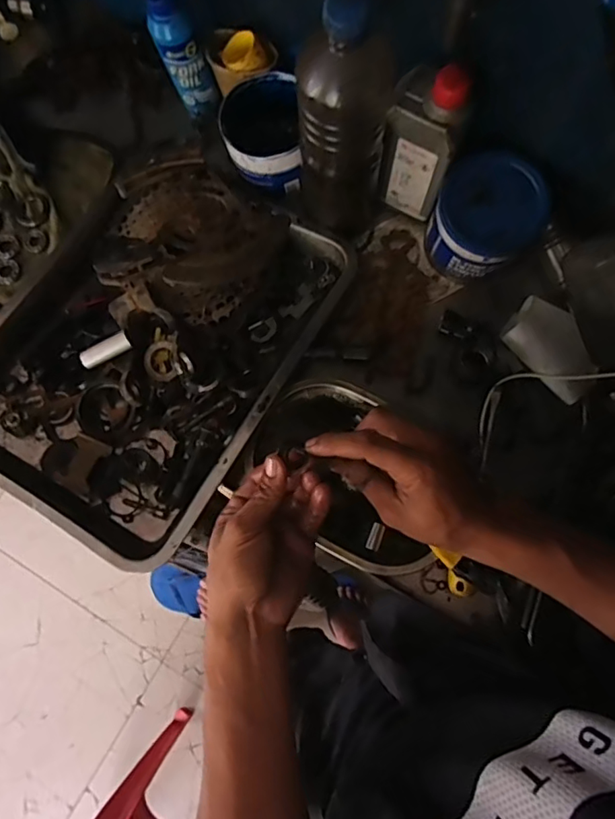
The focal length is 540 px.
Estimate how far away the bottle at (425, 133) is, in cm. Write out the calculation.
Endpoints: (453, 63), (397, 211)
Physical size ≈ 15.6 cm
Apparent size = √((453 - 397)² + (211 - 63)²) = 158 px
Distance from the camera = focal length × physical size / apparent size = 540 × 15.6 / 158 = 53.3 cm
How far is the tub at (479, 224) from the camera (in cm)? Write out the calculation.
Endpoints: (483, 152), (482, 277)
Physical size ≈ 13.0 cm
Apparent size = √((483 - 482)² + (277 - 152)²) = 125 px
Distance from the camera = focal length × physical size / apparent size = 540 × 13.0 / 125 = 56.2 cm
